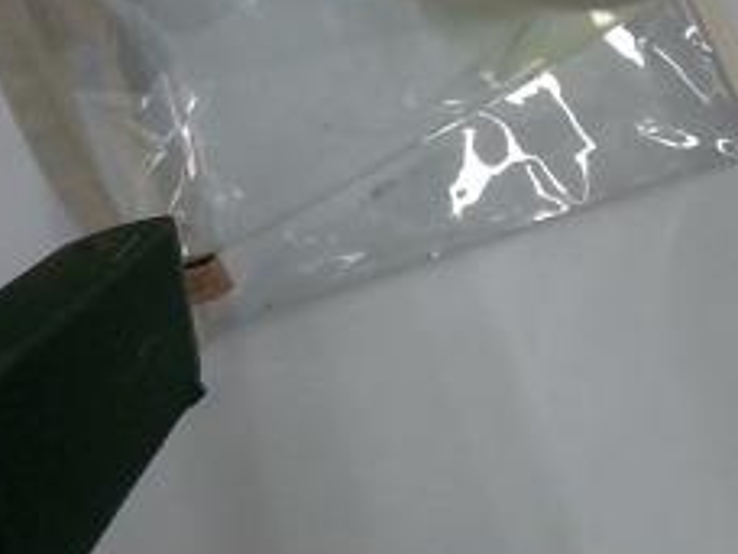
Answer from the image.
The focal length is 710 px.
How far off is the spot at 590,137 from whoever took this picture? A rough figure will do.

0.28 metres or so.

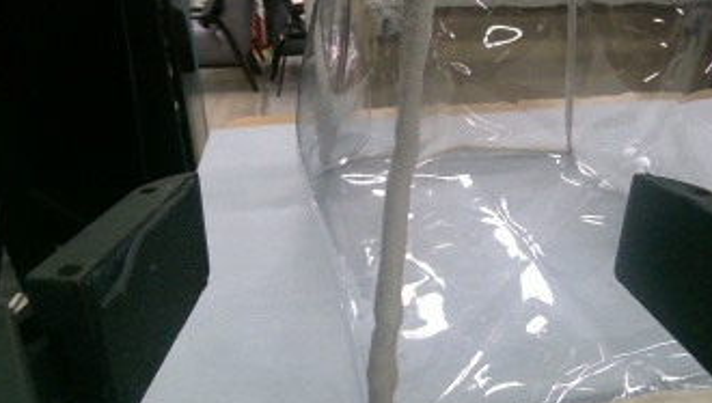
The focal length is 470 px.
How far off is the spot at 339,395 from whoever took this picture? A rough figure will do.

0.18 metres or so.

